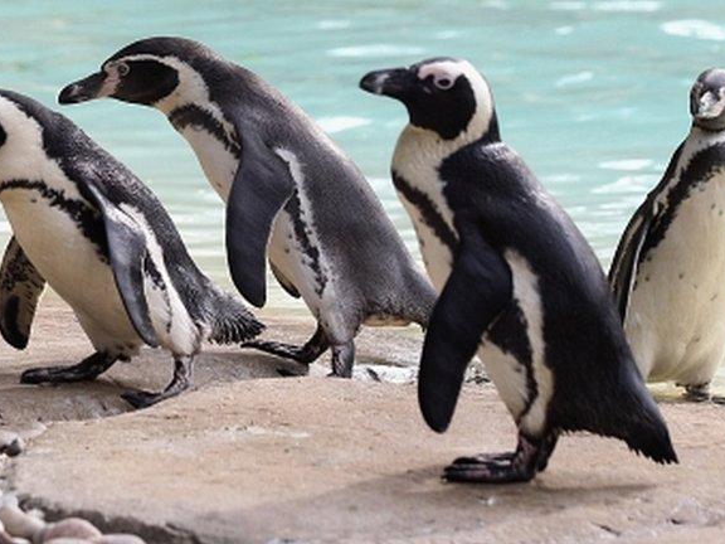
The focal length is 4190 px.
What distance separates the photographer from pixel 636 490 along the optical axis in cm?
688

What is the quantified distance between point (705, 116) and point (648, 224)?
0.30m

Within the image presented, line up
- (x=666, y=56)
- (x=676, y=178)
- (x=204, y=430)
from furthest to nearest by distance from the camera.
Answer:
(x=666, y=56) → (x=676, y=178) → (x=204, y=430)

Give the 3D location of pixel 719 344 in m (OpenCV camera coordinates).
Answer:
(0.81, 0.16, 9.56)

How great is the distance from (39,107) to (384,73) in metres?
2.00

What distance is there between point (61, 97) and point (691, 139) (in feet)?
4.74

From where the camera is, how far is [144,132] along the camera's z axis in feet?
63.7

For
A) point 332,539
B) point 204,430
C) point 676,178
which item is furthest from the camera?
point 676,178

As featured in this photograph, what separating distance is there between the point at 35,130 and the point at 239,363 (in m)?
0.99

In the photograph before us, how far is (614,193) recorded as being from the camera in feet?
54.8

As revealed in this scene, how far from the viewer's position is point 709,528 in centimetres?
655

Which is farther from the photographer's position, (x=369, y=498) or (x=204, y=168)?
(x=204, y=168)

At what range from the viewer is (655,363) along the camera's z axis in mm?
9498

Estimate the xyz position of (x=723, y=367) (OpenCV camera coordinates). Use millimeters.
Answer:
(961, 253, 11184)

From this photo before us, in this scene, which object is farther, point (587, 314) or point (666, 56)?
point (666, 56)

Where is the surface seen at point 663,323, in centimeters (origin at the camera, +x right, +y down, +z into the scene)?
(67, 11, 934)

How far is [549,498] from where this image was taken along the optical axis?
6790 mm

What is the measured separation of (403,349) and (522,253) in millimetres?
3877

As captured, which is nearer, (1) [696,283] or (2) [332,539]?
(2) [332,539]

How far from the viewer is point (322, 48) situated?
23511 millimetres

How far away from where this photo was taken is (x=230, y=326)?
9393mm

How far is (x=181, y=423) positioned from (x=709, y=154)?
182 centimetres

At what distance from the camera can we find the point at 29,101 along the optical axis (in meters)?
8.92
